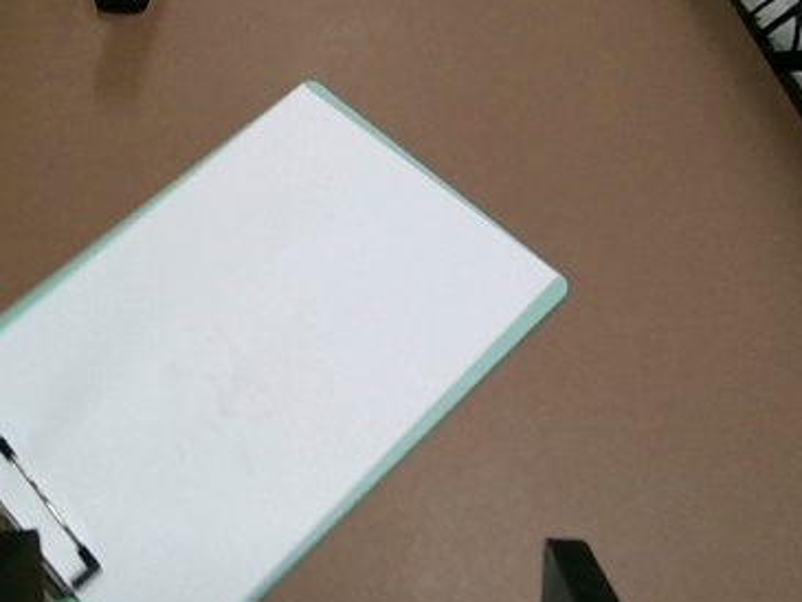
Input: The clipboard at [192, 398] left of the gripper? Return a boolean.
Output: True
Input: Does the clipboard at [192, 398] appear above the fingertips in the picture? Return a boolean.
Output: True.
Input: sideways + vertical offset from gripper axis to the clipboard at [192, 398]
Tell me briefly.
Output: It's 75mm to the left and 55mm down.
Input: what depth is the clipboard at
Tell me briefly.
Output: I'd estimate 457mm.
